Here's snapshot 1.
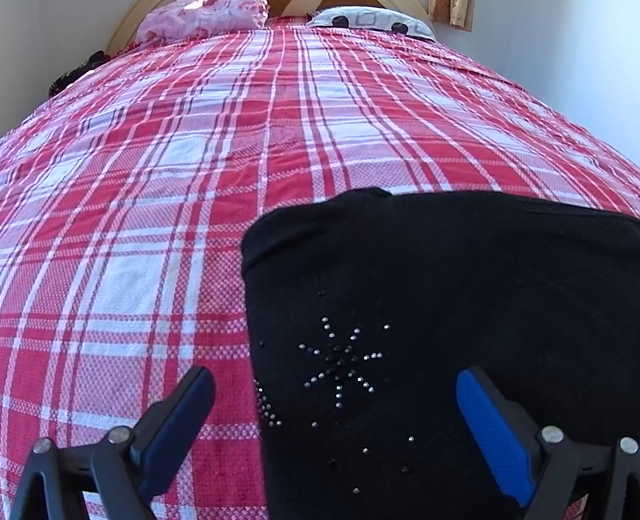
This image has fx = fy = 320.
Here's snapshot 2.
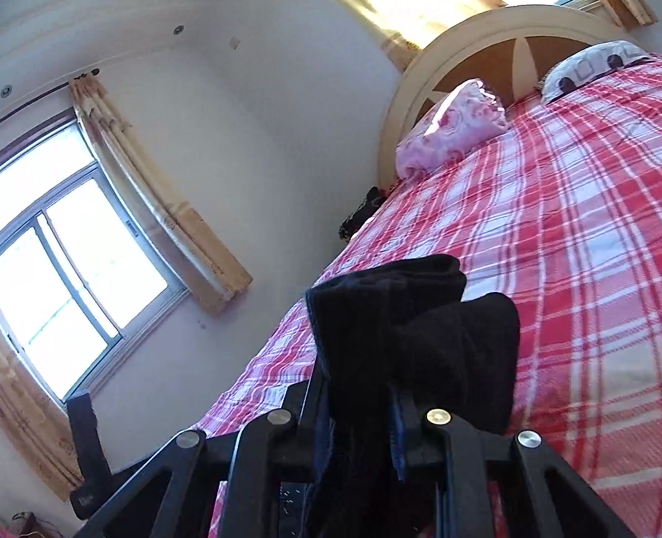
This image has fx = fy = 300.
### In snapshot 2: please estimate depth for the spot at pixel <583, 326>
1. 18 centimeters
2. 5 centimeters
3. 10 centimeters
1.

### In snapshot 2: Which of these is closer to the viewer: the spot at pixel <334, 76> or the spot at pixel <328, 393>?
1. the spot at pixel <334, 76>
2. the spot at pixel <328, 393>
2.

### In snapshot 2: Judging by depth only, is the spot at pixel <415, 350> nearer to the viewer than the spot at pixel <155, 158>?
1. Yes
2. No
1.

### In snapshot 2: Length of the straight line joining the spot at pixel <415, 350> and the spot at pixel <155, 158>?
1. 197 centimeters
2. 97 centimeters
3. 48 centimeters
1.

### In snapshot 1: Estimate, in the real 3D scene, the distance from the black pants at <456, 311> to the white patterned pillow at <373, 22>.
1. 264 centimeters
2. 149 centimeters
2.

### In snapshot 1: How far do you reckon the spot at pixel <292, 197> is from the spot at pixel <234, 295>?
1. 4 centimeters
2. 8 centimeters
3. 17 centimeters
2.

